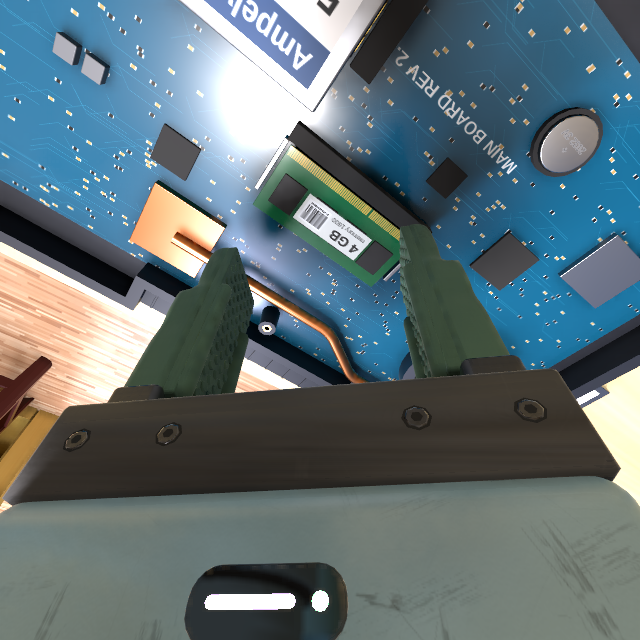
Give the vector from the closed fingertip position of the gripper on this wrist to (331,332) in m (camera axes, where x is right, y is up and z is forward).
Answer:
(0.005, -0.028, 0.045)

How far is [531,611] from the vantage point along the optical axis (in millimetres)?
39

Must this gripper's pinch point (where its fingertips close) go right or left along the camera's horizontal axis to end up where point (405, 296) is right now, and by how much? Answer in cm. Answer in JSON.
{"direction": "right", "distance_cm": 3.2}

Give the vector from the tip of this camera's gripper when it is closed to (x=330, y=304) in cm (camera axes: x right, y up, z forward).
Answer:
(0.5, -1.4, 4.4)

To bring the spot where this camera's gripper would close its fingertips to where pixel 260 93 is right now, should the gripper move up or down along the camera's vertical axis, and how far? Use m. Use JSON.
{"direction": "up", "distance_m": 0.063}

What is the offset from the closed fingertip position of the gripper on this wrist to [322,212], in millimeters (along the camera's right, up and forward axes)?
(0, 24, 6)

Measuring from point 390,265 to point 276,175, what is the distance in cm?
6.5

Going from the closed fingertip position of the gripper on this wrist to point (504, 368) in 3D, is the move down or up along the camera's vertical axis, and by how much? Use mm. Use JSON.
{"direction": "down", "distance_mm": 32}

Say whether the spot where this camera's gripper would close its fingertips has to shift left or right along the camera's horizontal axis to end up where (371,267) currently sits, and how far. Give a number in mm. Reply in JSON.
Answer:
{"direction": "right", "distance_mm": 23}

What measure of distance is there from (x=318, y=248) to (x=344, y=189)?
2.9 cm

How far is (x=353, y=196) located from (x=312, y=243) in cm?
2.8

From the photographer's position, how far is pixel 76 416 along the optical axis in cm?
7.2

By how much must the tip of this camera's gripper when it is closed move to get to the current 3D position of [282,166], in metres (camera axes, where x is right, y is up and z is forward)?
(-0.016, 0.040, -0.003)

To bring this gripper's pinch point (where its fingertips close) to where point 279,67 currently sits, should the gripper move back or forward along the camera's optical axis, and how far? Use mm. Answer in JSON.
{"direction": "back", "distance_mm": 25}

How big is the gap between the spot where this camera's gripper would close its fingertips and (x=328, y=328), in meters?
0.051

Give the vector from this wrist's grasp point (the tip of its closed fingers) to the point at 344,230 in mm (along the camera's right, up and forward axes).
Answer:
(10, 18, 11)

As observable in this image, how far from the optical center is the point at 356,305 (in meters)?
0.195

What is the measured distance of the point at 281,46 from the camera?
4.84 inches

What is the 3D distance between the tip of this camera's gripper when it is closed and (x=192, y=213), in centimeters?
6.4

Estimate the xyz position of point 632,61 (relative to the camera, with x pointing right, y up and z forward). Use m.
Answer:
(0.106, 0.088, 0.126)
